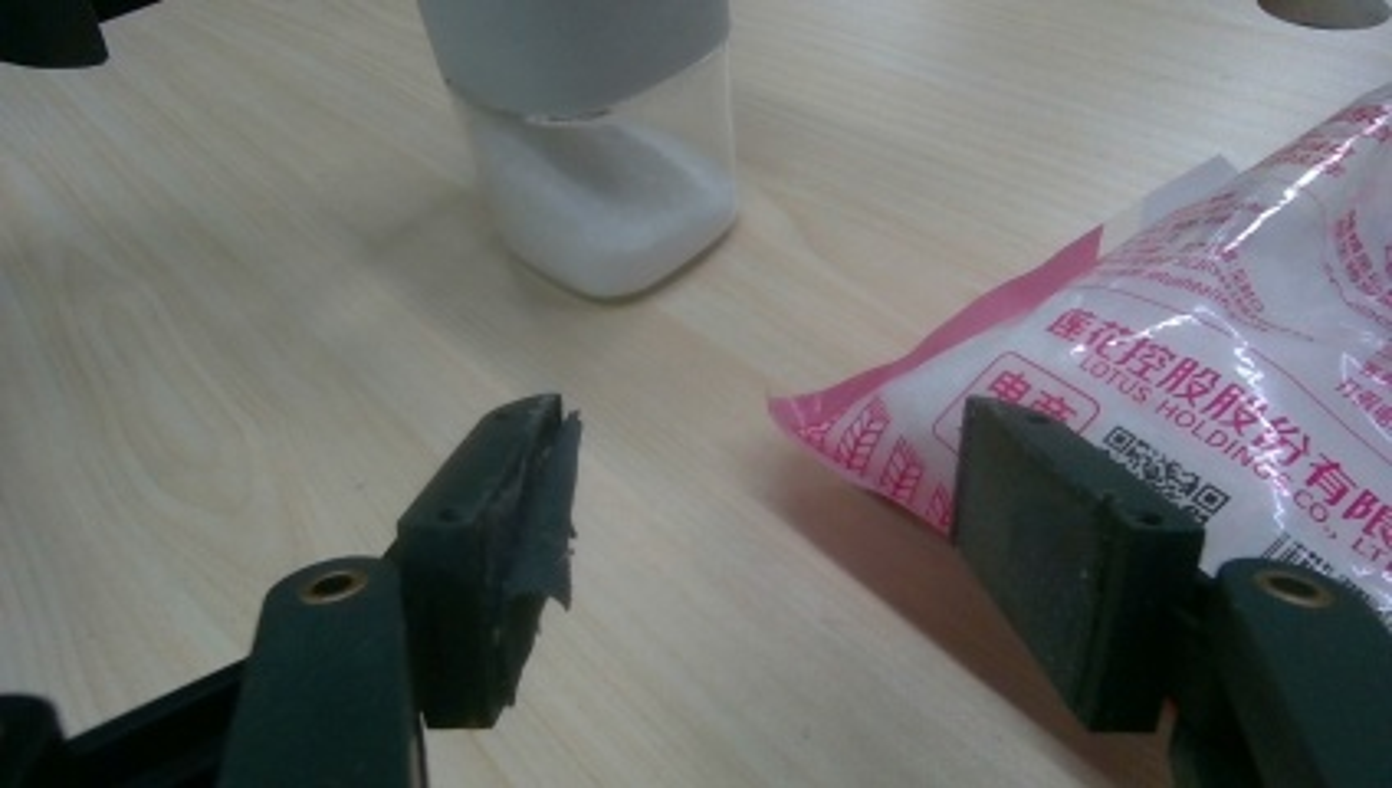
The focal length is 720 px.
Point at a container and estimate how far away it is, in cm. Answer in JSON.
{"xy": [586, 80], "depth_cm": 17.6}
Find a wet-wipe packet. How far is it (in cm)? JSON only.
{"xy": [1190, 336], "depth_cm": 13.6}
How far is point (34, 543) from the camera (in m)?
0.204
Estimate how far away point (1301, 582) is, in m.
0.064
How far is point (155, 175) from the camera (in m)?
0.329
